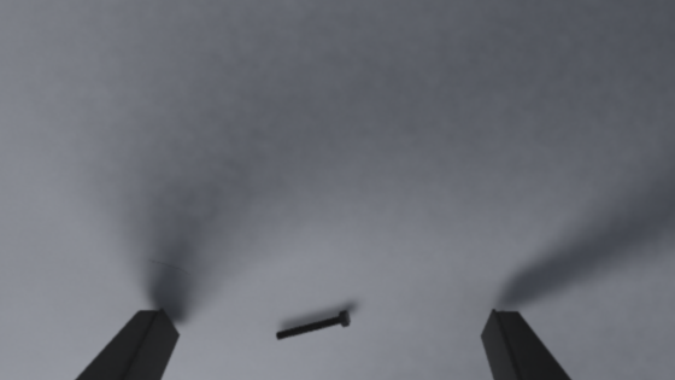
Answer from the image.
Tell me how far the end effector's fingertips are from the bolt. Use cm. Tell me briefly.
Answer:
I'd put it at 0.6 centimetres.
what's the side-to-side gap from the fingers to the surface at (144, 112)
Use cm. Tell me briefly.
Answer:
3.8 centimetres left or so.
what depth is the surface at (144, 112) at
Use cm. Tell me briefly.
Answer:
7.5 centimetres from the camera.
